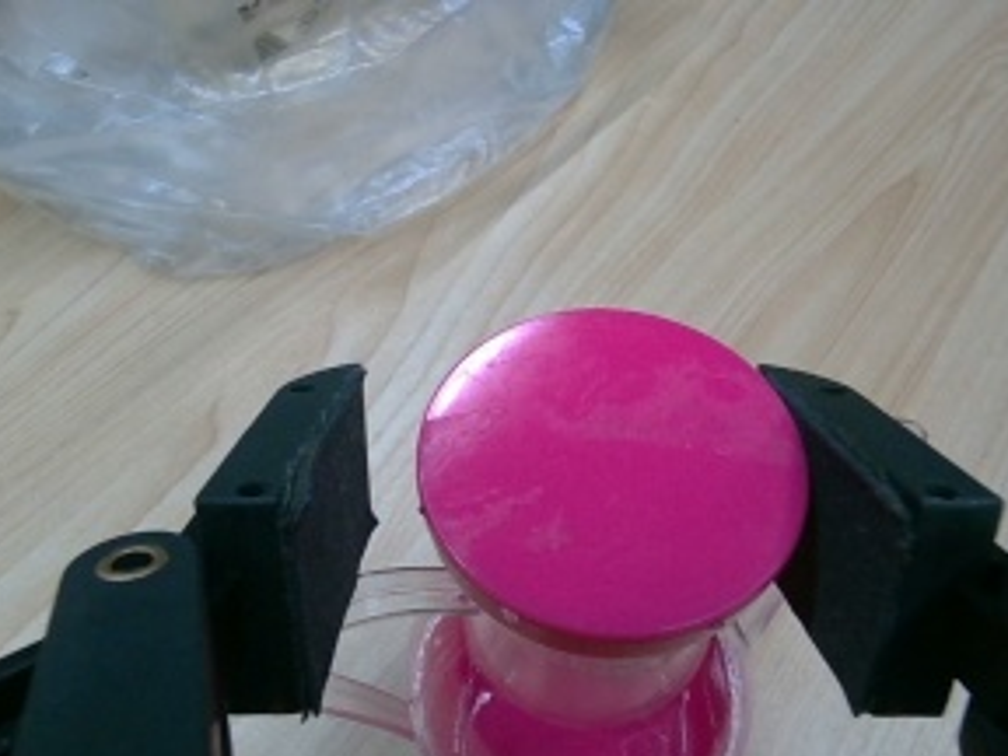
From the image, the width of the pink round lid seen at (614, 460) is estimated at 4.4 cm.
